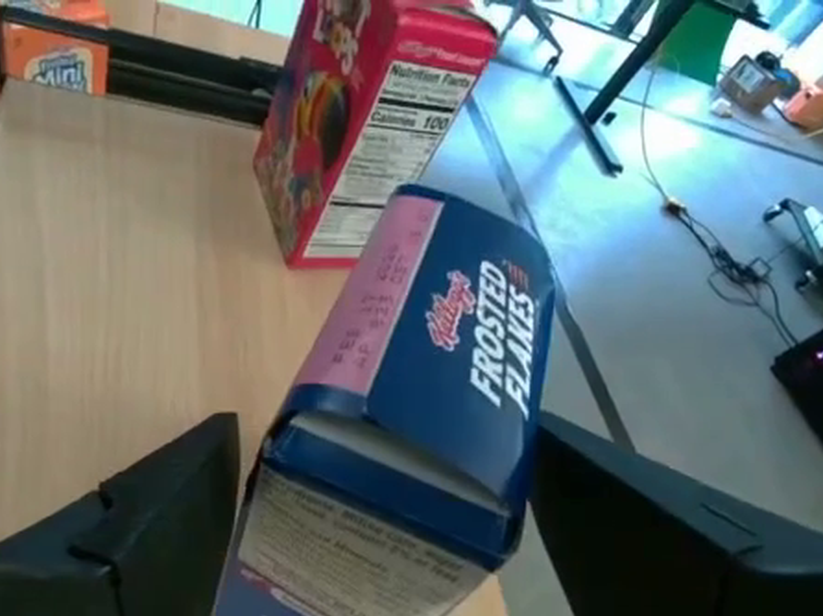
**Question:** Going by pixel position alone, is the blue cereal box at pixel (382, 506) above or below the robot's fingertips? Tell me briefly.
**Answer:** The blue cereal box at pixel (382, 506) appears below the robot's fingertips in the frame.

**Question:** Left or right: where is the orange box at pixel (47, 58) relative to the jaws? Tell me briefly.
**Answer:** Should be left.

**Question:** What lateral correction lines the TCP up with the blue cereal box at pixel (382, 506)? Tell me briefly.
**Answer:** Maybe 0.3cm left.

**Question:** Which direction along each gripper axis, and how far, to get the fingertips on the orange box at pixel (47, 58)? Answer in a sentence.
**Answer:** You'd move 18.9cm left, 8.7cm up and 31.4cm forward.

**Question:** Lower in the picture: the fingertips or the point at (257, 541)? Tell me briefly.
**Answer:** In the picture, the point at (257, 541) appears lower than the fingertips.

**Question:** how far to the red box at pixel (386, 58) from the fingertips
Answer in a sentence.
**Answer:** The gap is 13.9cm.

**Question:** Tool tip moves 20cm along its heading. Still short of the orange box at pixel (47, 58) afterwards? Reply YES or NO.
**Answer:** YES.

